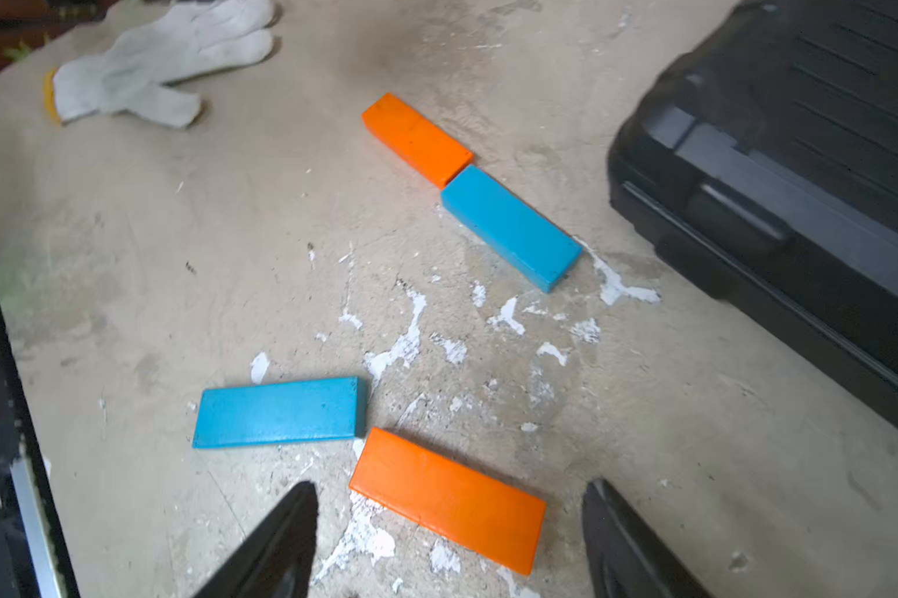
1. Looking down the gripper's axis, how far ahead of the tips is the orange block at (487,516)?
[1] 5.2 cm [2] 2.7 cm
[1]
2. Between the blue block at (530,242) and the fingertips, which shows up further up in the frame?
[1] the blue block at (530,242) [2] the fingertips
[1]
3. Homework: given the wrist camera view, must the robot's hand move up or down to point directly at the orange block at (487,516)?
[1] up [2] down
[2]
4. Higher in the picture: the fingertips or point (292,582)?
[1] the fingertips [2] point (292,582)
[1]
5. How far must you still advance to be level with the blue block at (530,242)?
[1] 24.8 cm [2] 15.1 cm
[2]
